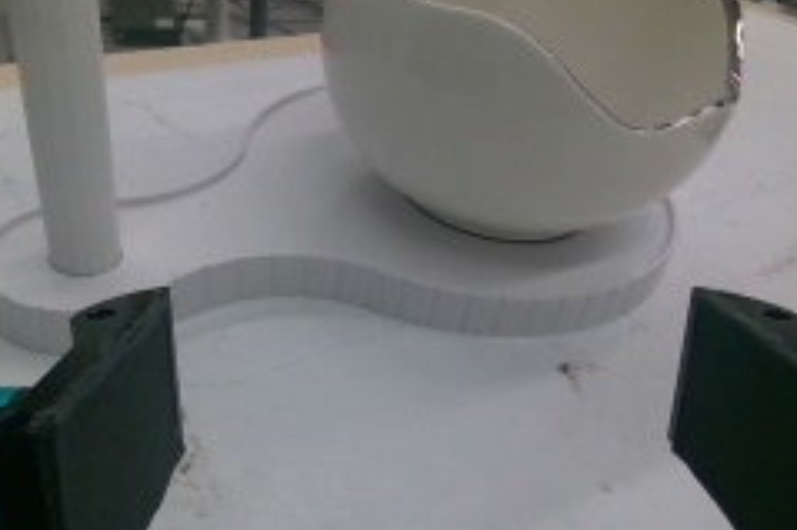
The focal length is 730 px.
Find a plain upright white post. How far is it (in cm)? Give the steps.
Location: (58, 95)
Edges: (24, 103), (103, 95)
Apparent size = √((103 - 24)² + (103 - 95)²) = 79 px
True size ≈ 1.9 cm
Depth = focal length · true size / apparent size = 730 · 1.9 / 79 = 17.6 cm
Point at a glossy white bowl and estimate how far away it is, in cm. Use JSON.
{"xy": [525, 68], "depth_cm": 18.1}
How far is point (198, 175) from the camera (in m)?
0.256
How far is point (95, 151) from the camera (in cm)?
18.7
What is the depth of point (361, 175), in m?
0.268
